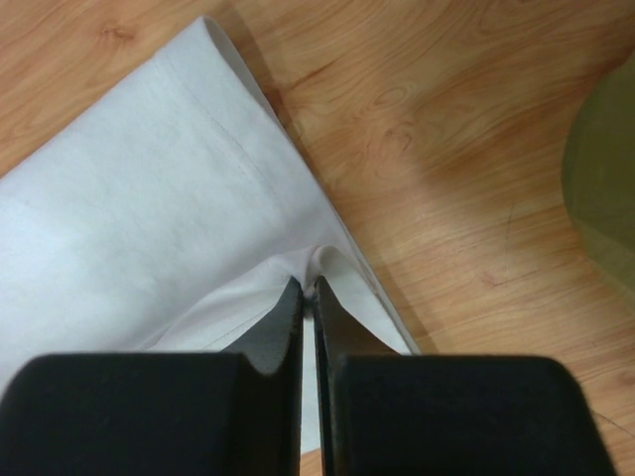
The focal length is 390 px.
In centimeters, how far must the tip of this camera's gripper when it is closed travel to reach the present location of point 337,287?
2.7

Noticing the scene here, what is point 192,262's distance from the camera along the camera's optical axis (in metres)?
0.184

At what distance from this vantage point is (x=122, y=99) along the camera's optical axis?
0.163m

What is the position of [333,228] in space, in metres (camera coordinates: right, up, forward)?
(0.009, 0.003, 0.170)

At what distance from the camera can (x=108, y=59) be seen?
0.166 meters

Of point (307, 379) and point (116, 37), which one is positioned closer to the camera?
point (116, 37)

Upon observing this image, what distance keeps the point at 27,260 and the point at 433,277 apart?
8.06 inches

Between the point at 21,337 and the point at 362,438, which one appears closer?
the point at 362,438

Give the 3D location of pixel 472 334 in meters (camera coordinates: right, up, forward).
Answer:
(0.076, -0.047, 0.182)

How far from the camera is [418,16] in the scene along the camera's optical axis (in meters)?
0.148

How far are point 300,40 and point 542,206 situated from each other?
123 millimetres

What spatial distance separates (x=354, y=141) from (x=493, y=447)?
0.481 feet

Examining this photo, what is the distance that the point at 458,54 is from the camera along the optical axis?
0.491 feet

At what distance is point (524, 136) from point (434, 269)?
0.220ft

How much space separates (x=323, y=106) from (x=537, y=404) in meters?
0.148

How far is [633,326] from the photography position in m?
0.172

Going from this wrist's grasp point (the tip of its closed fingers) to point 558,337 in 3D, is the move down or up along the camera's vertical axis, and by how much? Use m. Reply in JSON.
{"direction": "down", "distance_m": 0.027}

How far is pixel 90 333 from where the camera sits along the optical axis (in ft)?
0.667

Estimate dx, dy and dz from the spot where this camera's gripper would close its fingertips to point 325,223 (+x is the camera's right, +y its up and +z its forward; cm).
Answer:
(0.7, 2.6, 2.1)

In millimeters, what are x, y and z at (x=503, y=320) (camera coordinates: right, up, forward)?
(89, -40, 178)

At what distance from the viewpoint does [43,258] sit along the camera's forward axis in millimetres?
195

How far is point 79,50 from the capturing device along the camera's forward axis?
16.6 centimetres

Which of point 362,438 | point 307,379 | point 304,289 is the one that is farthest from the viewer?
point 307,379

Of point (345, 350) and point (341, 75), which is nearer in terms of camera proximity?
point (345, 350)

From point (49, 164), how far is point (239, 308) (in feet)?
0.371

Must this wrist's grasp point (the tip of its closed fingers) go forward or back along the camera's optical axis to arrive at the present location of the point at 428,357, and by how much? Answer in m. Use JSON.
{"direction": "back", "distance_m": 0.115}

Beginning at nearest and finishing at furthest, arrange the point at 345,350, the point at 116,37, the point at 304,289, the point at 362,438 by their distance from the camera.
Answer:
1. the point at 362,438
2. the point at 345,350
3. the point at 304,289
4. the point at 116,37
